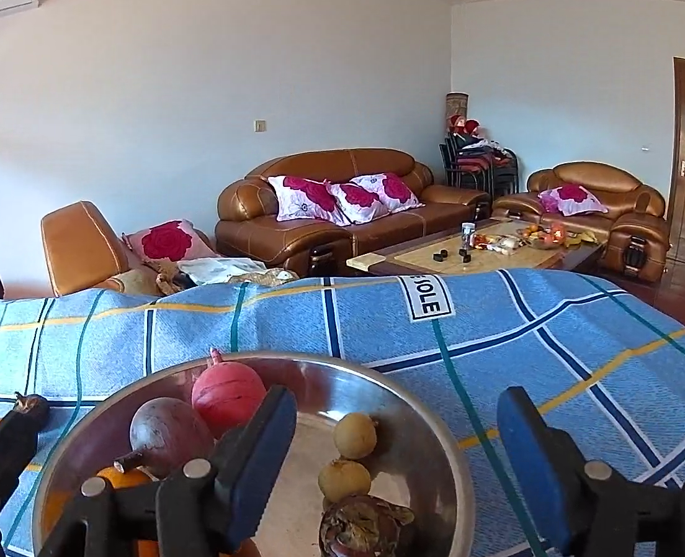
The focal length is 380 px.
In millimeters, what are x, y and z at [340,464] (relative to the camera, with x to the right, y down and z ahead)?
(-3, 97, 184)

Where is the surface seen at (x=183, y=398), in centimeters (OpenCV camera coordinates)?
(-11.5, 8.2, 24.5)

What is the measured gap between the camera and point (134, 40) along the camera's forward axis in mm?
1895

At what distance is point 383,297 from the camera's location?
0.302m

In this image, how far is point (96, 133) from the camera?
1929 mm

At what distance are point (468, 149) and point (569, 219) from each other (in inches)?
57.43

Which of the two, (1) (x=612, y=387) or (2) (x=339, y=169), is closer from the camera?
(1) (x=612, y=387)

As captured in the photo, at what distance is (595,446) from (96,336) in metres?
0.383

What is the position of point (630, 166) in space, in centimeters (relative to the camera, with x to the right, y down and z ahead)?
(276.7, -115.8, 284.2)

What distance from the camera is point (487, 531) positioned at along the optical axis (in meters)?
0.150

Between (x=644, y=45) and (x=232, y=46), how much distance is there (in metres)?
3.794

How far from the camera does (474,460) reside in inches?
7.56

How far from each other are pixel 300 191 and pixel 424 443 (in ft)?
7.591

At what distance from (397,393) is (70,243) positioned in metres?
1.345

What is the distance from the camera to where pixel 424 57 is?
365.4 cm

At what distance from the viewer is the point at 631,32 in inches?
93.66

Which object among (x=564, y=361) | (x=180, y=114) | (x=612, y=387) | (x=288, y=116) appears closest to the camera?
(x=612, y=387)

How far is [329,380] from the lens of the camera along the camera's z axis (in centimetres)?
24.7

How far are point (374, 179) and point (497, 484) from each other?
2.898 meters

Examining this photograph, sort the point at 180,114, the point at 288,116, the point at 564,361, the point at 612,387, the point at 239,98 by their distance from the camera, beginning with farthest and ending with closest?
1. the point at 288,116
2. the point at 239,98
3. the point at 180,114
4. the point at 564,361
5. the point at 612,387

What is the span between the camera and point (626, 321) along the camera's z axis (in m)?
0.226

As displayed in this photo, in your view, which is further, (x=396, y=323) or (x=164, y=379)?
(x=396, y=323)

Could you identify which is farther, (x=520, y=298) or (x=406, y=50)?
(x=406, y=50)
